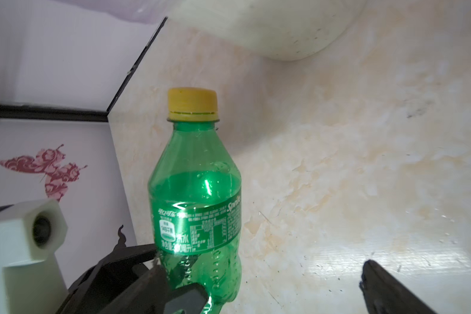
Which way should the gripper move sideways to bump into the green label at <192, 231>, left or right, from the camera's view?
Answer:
left
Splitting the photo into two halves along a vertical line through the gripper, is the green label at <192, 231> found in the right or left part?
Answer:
left
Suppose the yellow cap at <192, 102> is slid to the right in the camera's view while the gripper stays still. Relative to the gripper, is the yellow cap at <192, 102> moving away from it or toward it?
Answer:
toward it
